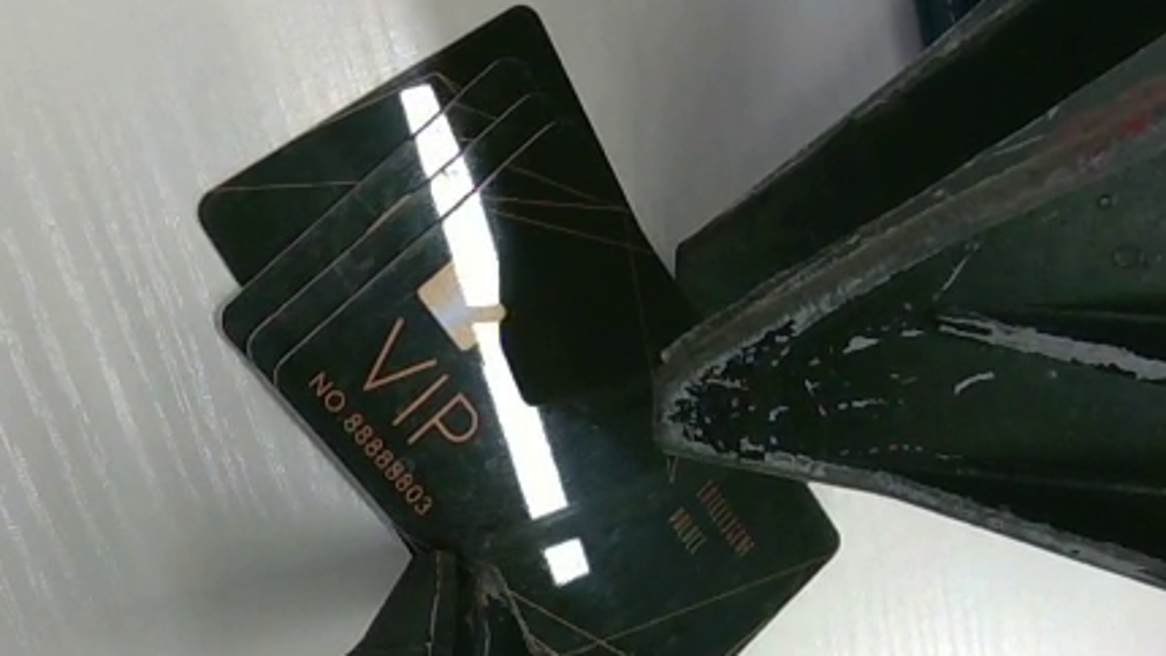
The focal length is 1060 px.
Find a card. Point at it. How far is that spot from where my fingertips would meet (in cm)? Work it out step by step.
Where the fingertips would meet: pixel (451, 593), depth ~ 14.9 cm
Card: pixel (451, 128), depth ~ 13.9 cm
Forward = object depth - fingertip depth = 13.9 - 14.9 = -1.0 cm
Right of the fingertips ~ 0.0 cm
Down from the fingertips ~ -6.2 cm
Distance = sqrt(forward**2 + right**2 + down**2) = sqrt((-1.0)**2 + 0.0**2 + (-6.2)**2) = 6.3 cm
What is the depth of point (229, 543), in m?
0.140
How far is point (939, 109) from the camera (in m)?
0.127
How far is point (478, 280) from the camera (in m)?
0.144
